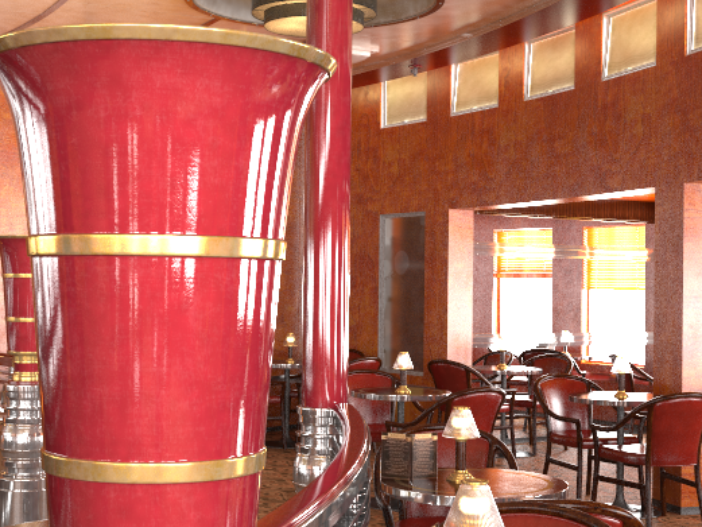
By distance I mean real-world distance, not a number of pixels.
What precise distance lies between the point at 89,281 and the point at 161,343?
0.31 feet

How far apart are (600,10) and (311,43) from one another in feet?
9.90

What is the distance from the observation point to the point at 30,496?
6.07 metres

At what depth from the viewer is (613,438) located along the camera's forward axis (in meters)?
7.60

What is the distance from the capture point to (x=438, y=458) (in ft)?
16.2

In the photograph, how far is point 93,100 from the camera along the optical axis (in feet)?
3.80

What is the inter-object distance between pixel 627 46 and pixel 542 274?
3.17 m

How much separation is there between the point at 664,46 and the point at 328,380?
12.4 ft

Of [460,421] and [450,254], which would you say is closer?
[460,421]

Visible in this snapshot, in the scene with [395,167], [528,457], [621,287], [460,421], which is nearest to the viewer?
[460,421]

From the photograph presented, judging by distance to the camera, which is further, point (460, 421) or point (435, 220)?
point (435, 220)

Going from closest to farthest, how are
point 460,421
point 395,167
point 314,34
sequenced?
1. point 460,421
2. point 314,34
3. point 395,167

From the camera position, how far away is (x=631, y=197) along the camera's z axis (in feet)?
36.7

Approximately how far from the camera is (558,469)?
363 inches

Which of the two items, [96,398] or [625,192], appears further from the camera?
[625,192]

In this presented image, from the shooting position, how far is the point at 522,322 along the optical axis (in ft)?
35.5

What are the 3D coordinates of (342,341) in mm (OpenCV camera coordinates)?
(-36, 342, 5231)

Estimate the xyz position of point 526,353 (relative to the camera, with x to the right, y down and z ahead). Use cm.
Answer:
(158, 81, 1082)

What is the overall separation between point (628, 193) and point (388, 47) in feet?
7.07

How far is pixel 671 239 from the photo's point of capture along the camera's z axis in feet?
24.9

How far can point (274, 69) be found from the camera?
1201 mm

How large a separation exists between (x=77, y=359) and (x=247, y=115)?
30cm

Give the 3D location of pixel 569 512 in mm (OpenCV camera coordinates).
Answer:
(566, 647, 3113)
